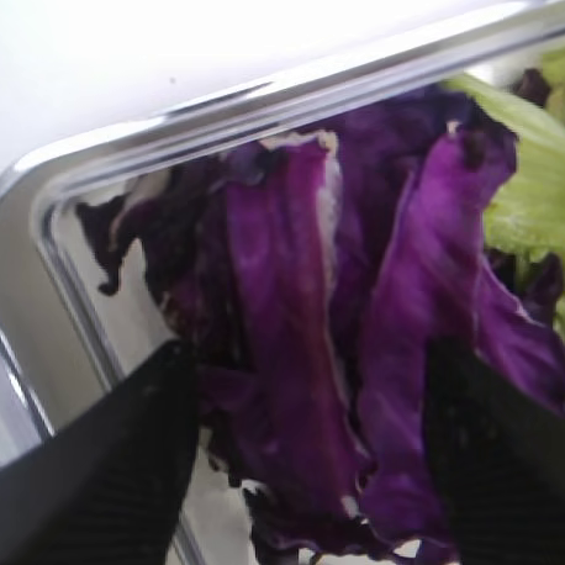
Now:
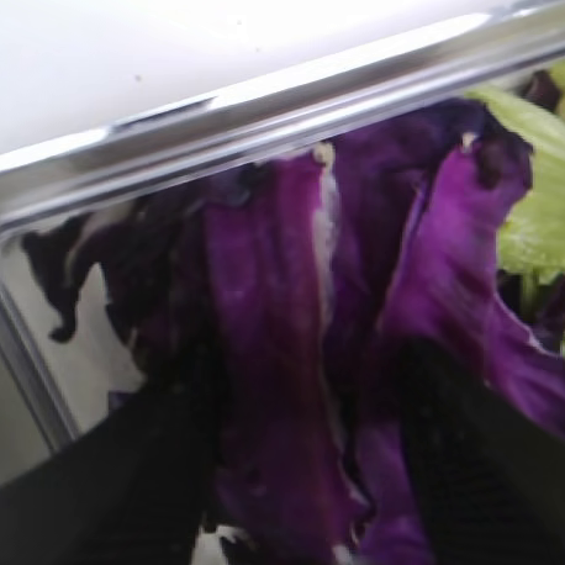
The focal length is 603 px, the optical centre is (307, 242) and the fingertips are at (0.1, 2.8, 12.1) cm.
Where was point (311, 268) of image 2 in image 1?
[315, 239]
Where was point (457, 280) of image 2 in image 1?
[445, 253]
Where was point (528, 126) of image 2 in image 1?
[514, 117]
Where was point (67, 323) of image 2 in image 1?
[112, 281]
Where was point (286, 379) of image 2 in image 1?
[295, 339]
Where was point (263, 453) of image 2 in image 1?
[277, 408]
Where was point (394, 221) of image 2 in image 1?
[391, 201]
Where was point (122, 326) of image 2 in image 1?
[156, 290]
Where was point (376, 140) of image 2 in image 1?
[376, 129]
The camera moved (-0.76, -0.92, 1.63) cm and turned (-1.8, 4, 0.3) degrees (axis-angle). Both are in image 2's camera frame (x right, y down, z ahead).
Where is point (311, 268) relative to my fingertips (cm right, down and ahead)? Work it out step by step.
In image 1: (315, 239)
Lens distortion: small
Corrected for the turn = (315, 239) rotated by (1.8, -4, -0.3) degrees = (273, 220)
Parallax in y = 220 − 268 = -48 px
Pixels from centre = 220 − 242 = -22 px
Depth = (focal length × move down − pixels from centre × move ahead) ÷ parallax = (603 × (-0.92) − (-22) × 1.63) ÷ (-48) = (-554.76 − (-35.86)) ÷ (-48) = -518.9 ÷ (-48) = 10.8 cm
Right of the camera = (x − centre x) × depth ÷ focal length = (311 − 307) × 10.8 ÷ 603 = 0.1 cm
Down from the camera = (y − centre y) × depth ÷ focal length = (268 − 242) × 10.8 ÷ 603 = 0.5 cm
From the fingertips = (right, down, depth) − fingertips = (0.1, 0.5, 10.8) − (0.1, 2.8, 12.1) = (0.0, -2.3, -1.3) cm
Would the fingertips close on that exact spot? no
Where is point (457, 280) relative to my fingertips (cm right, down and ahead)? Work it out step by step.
In image 1: (445, 253)
Lens distortion: small
Corrected for the turn = (445, 253) rotated by (1.8, -4, -0.3) degrees = (401, 233)
Parallax in x = 401 − 457 = -56 px
Pixels from centre = 401 − 307 = 94 px
Depth = (focal length × move right − pixels from centre × move ahead) ÷ parallax = (603 × (-0.76) − 94 × 1.63) ÷ (-56) = (-458.28 − 153.22) ÷ (-56) = -611.5 ÷ (-56) = 10.9 cm
Right of the camera = (x − centre x) × depth ÷ focal length = (457 − 307) × 10.9 ÷ 603 = 2.7 cm
Down from the camera = (y − centre y) × depth ÷ focal length = (280 − 242) × 10.9 ÷ 603 = 0.7 cm
From the fingertips = (right, down, depth) − fingertips = (2.7, 0.7, 10.9) − (0.1, 2.8, 12.1) = (2.6, -2.1, -1.2) cm
Would the fingertips close on that exact spot? no
